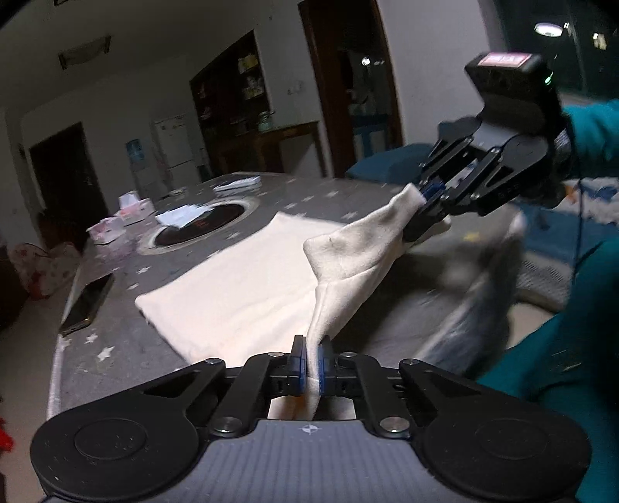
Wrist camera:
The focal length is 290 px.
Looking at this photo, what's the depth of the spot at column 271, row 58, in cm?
251.2 centimeters.
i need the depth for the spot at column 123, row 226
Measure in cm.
84.4 centimeters.
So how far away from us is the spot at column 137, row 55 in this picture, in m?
3.180 meters.
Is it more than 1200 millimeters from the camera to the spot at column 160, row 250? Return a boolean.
False
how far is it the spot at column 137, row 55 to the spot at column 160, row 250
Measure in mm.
5280 millimeters.
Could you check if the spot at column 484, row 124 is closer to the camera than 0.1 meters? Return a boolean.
False
